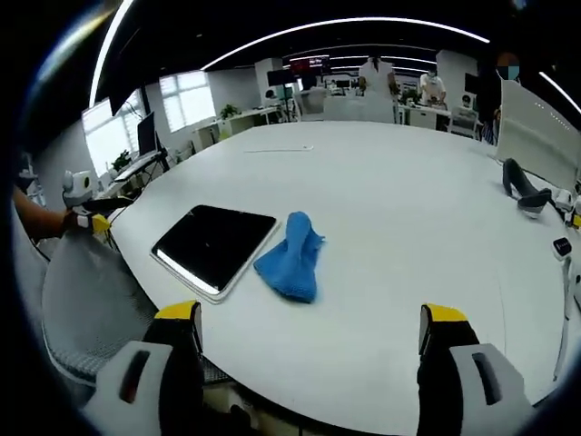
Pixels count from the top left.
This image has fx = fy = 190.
Operator: In this photo, does the cloth near (x=290, y=257) lie less than 50 cm from the point the shot was taken from? Reply YES or NO.
Robot: YES
Operator: depth of the surface at (x=324, y=173)
[cm] Leave out the unit.
Robot: 42.3
Operator: So how far away from us is the surface at (x=315, y=354) in this picture in cm? Leave out the unit.
Robot: 14.1
